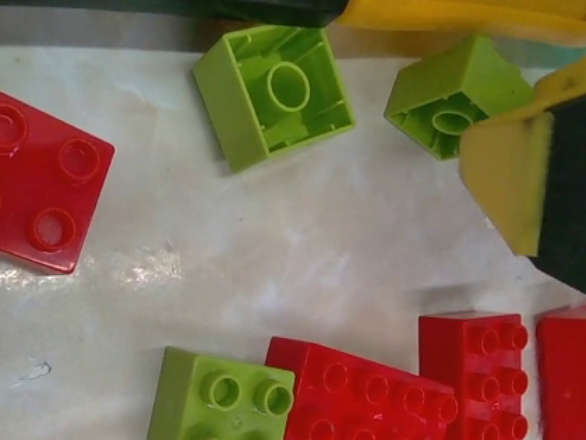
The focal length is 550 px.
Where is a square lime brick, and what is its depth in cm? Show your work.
Location: (219, 409)
Opposite edges: (154, 409), (282, 435)
Apparent span = √((282 - 154)² + (435 - 409)²) = 131 px
Actual span ≈ 3.5 cm
Depth = focal length · actual span / apparent span = 550 · 3.5 / 131 = 14.7 cm
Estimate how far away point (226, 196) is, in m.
0.161
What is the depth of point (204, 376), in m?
0.138
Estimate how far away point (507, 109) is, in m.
0.170
